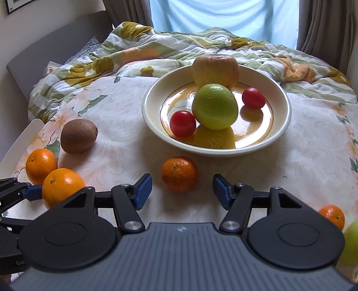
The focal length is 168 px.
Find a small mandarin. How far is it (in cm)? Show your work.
Pixel: (179, 174)
Opposite edges: (161, 176), (198, 173)
Apparent size = √((198 − 161)² + (176 − 173)²) = 37 px
True size ≈ 3.4 cm
Distance = focal length × true size ÷ apparent size = 168 × 3.4 ÷ 37 = 15.4 cm
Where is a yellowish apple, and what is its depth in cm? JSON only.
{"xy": [216, 70], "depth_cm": 20.7}
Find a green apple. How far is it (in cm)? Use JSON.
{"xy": [215, 107], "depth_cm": 17.2}
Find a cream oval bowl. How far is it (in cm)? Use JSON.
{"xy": [284, 125], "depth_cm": 15.5}
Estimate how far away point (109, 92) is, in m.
0.32
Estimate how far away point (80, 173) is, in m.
0.19
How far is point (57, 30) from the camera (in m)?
0.82
